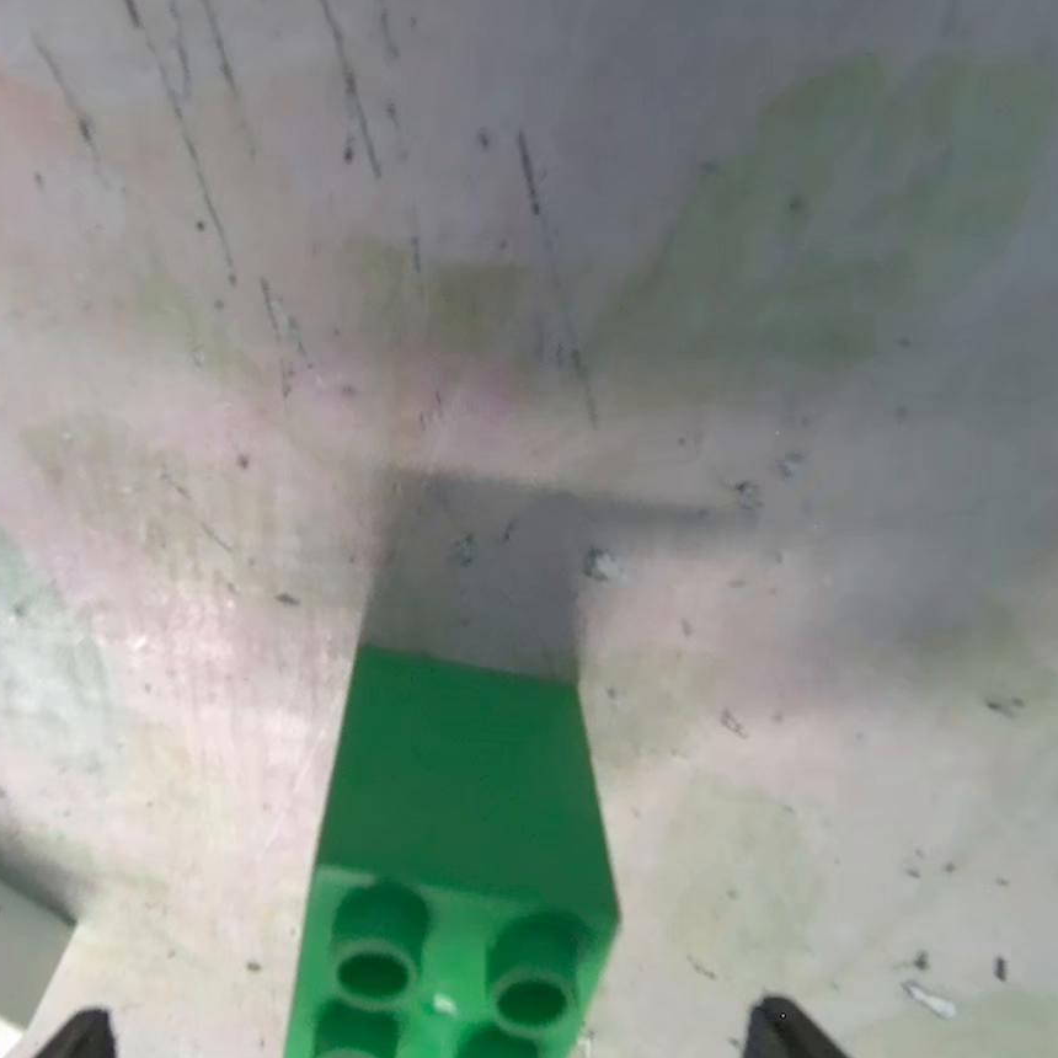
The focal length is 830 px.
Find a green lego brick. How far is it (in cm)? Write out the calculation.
Pixel: (461, 915)
Opposite edges: (315, 866), (618, 923)
Span in pixels = sqrt((618 - 315)^2 + (923 - 866)^2) = 308 px
Real span: about 3.1 cm
Depth = focal length * real span / span in pixels = 830 * 3.1 / 308 = 8.4 cm
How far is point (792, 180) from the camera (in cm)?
8.8
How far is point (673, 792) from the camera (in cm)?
12.4
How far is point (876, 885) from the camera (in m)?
0.130
